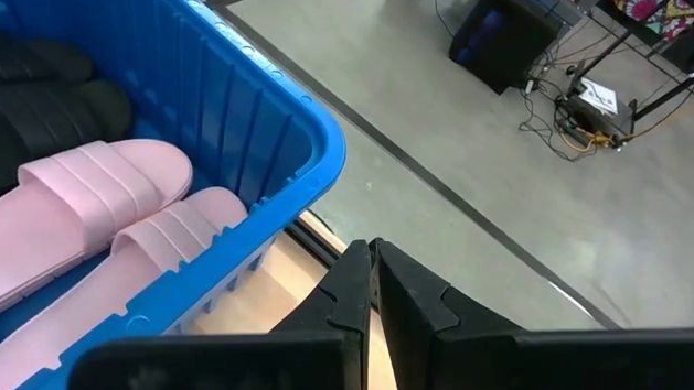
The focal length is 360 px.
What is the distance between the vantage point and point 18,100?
337 mm

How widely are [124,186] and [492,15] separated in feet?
7.59

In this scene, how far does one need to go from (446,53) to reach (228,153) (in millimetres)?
2390

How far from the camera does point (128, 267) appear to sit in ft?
1.04

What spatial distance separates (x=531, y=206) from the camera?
6.234ft

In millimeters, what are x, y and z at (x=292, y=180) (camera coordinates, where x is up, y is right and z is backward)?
(10, -37, -246)

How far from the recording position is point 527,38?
207.9cm

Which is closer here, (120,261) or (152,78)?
(120,261)

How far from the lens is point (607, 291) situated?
1747 mm

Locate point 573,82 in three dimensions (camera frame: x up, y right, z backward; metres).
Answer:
(0.837, 1.674, -2.635)

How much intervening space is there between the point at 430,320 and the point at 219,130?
33.5 centimetres

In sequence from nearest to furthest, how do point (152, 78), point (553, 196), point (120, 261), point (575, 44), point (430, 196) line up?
point (120, 261)
point (152, 78)
point (430, 196)
point (553, 196)
point (575, 44)

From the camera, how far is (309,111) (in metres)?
0.28

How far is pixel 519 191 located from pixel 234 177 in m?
1.87

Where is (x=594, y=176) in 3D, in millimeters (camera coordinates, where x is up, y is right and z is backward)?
(115, 1555, -2245)

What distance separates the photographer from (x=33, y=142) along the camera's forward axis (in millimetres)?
325

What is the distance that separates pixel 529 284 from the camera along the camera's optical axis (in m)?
1.61

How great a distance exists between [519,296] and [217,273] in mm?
1642

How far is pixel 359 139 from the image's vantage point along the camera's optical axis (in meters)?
1.73

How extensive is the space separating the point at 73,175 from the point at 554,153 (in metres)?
2.47

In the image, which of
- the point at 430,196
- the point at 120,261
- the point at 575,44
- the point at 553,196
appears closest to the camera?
the point at 120,261

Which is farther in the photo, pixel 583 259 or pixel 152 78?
pixel 583 259
